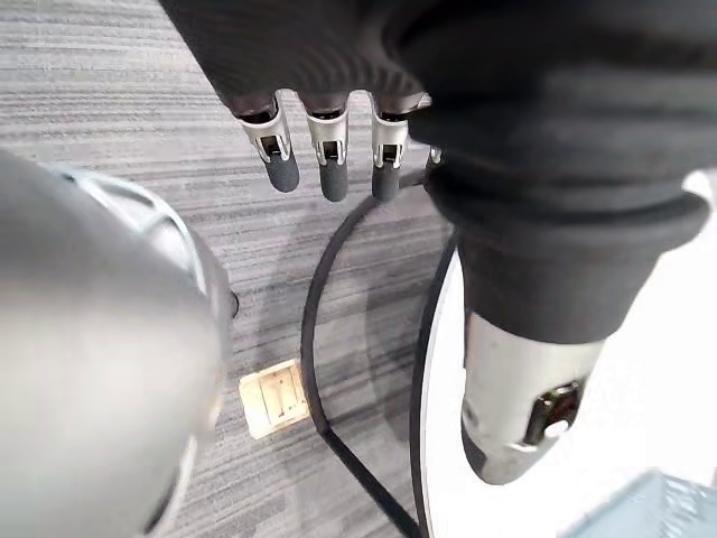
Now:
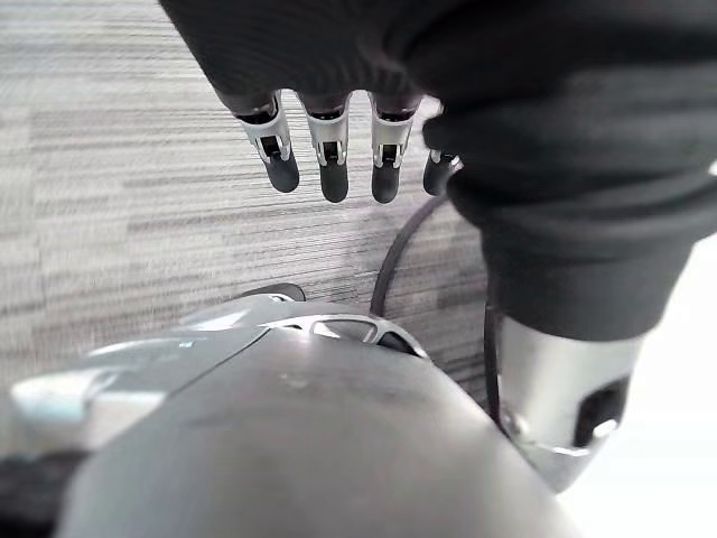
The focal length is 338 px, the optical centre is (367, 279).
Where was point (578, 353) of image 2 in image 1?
on the gripper
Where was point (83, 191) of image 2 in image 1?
out of view
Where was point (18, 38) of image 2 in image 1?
out of view
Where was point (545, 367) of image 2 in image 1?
on the gripper
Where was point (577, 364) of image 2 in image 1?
on the gripper
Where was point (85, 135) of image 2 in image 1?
out of view
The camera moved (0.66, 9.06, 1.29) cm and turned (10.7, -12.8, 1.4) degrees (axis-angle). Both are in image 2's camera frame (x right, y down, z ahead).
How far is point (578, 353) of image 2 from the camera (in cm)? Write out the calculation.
Match in image 1: it moves with the camera, so can't triangulate
Estimated depth ≈ 7.2 cm
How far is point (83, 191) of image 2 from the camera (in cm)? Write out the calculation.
Match in image 1: out of view, so can't triangulate
Estimated depth ≈ 50.8 cm
